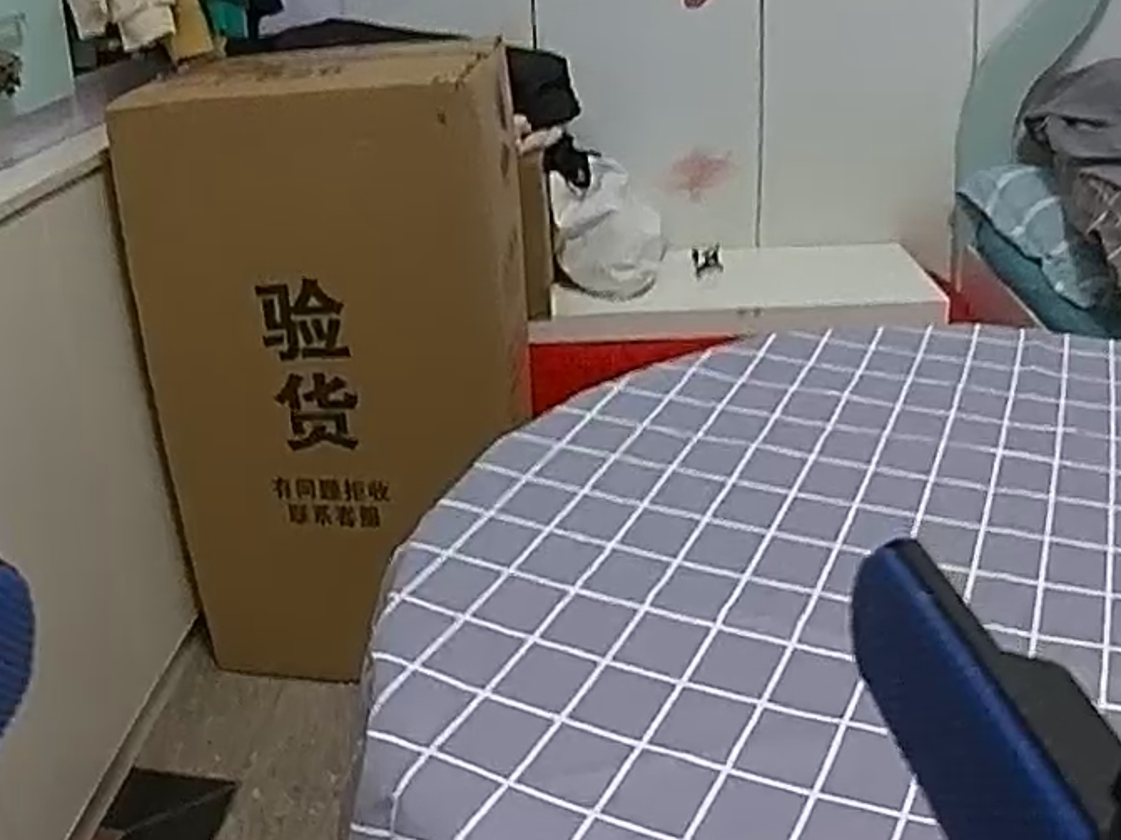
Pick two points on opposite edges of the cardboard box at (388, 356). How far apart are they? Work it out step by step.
Real size: about 47.1 cm
Opposite edges: (152, 389), (526, 337)
Apparent size = sqrt((526 - 152)^2 + (389 - 337)^2) = 378 px
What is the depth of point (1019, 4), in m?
1.59
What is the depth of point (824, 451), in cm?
52.4
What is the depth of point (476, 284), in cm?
115.9
